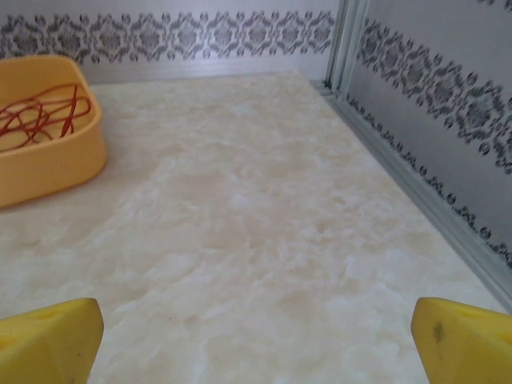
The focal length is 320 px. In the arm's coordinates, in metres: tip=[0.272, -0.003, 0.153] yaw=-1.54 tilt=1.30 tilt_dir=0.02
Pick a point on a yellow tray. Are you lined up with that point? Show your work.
Yellow tray: at (48, 152)
Going straight down, the gripper lands: below the picture
Gap right in the picture ≈ -0.191 m
Gap up in the picture ≈ 0.198 m
Picture right, in the arm's axes = (cos(yaw), sin(yaw)) = (cos(-1.54), sin(-1.54)) = (0.031, -1.000)
Picture up, in the arm's axes = (-sin(yaw), cos(yaw)) = (1.000, 0.031)
Move = gap right * picture right + gap up * picture up = -0.191 * (0.031, -1.000) + 0.198 * (1.000, 0.031) = (0.192, 0.197) m
New position = tip + move = (0.272, -0.003) + (0.192, 0.197) = (0.464, 0.194) m
Distance to move = sqrt(0.192^2 + 0.197^2) = 0.275 m
Lined up (within 0.02 m)? 0.275 >= 0.02, so no
